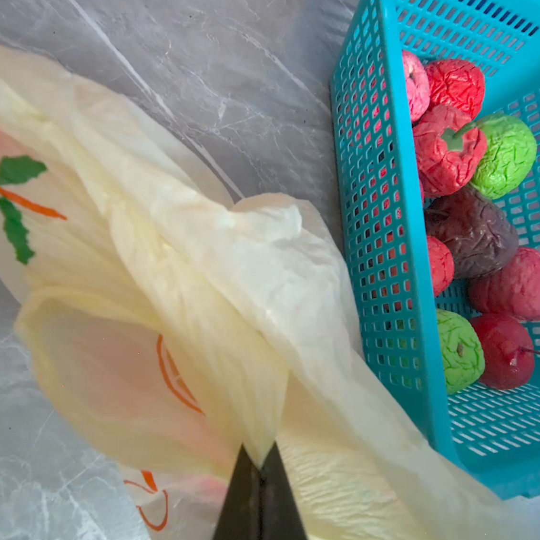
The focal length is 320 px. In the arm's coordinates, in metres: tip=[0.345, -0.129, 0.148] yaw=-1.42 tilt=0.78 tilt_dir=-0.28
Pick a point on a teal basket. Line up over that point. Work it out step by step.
Teal basket: at (539, 435)
Where the gripper would land: (186, 398)
Gap right in the picture ≈ 0.215 m
Gap up in the picture ≈ -0.023 m
Picture right, in the arm's axes = (cos(yaw), sin(yaw)) = (cos(-1.42), sin(-1.42)) = (0.150, -0.989)
Picture up, in the arm's axes = (-sin(yaw), cos(yaw)) = (0.989, 0.150)
Move = gap right · picture right + gap up · picture up = 0.215 · (0.150, -0.989) + (-0.023) · (0.989, 0.150) = (0.010, -0.216) m
New position = tip + move = (0.345, -0.129) + (0.010, -0.216) = (0.355, -0.345) m
Length of the move = √(0.010² + (-0.216)²) = 0.216 m
Lined up to begin with (within 0.02 m)? 0.216 ≥ 0.02, so no
